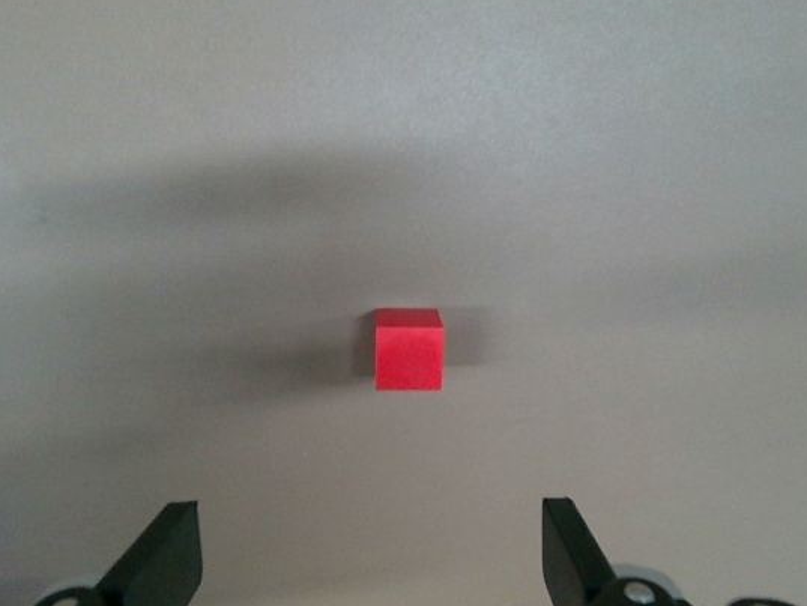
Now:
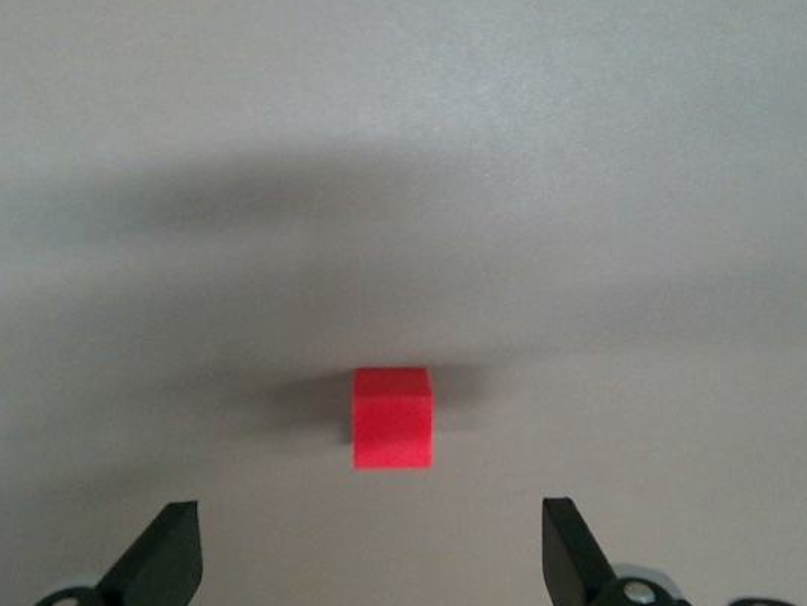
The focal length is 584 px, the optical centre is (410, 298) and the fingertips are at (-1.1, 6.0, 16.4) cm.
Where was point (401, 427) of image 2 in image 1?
[416, 358]
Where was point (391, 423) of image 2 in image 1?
[407, 353]
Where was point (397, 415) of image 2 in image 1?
[412, 348]
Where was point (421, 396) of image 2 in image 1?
[434, 330]
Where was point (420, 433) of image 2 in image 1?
[432, 364]
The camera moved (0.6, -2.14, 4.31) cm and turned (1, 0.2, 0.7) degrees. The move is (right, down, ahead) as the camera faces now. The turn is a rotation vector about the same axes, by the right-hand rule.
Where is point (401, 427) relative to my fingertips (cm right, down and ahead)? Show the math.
Same point in image 1: (416, 358)
Lens distortion: small
Without the rotation = (416, 358) rotated by (-1, -0.2, -0.7) degrees = (415, 368)
Shift in y = 368 − 427 = -59 px
Pixels from centre = 368 − 298 = 70 px
Depth = (focal length × move down − pixels from centre × move ahead) / shift = (584 × (-2.14) − 70 × 4.31) / (-59) = (-1249.76 − 301.7) / (-59) = -1551.46 / (-59) = 26.3 cm
Right of the camera = (x − centre x) × depth / focal length = (401 − 410) × 26.3 / 584 = -0.4 cm
Down from the camera = (y − centre y) × depth / focal length = (427 − 298) × 26.3 / 584 = 5.8 cm
Offset = (right, down, depth) − fingertips = (-0.4, 5.8, 26.3) − (-1.1, 6.0, 16.4) = (0.7, -0.2, 9.9) cm
Between the fingers? no
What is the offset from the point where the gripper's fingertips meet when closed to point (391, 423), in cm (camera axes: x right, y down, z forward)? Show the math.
Same point in image 1: (407, 353)
Lens distortion: small
Without the rotation = (407, 353) rotated by (-1, -0.2, -0.7) degrees = (406, 363)
Shift in y = 363 − 423 = -60 px
Pixels from centre = 363 − 298 = 65 px
Depth = (focal length × move down − pixels from centre × move ahead) / shift = (584 × (-2.14) − 65 × 4.31) / (-60) = (-1249.76 − 280.15) / (-60) = -1529.91 / (-60) = 25.5 cm
Right of the camera = (x − centre x) × depth / focal length = (391 − 410) × 25.5 / 584 = -0.8 cm
Down from the camera = (y − centre y) × depth / focal length = (423 − 298) × 25.5 / 584 = 5.5 cm
Offset = (right, down, depth) − fingertips = (-0.8, 5.5, 25.5) − (-1.1, 6.0, 16.4) = (0.3, -0.5, 9.1) cm
Between the fingers? no
